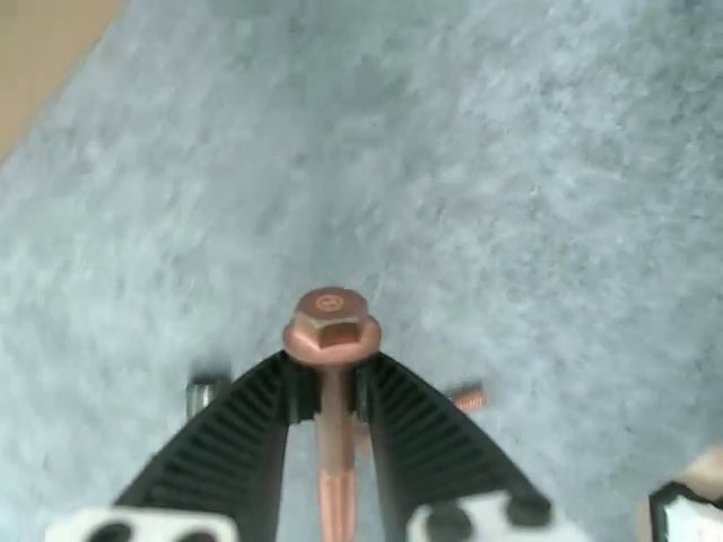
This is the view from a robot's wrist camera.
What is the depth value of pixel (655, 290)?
Somewhere near 8.7 inches.

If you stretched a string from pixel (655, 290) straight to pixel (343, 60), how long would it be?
Straight line: 6.5 inches.

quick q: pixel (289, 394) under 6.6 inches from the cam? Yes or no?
yes

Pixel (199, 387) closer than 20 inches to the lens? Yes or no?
yes

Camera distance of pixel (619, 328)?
It's about 8.9 inches away.

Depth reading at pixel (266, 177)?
That's 8.4 inches.

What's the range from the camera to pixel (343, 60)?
It's 8.0 inches away.

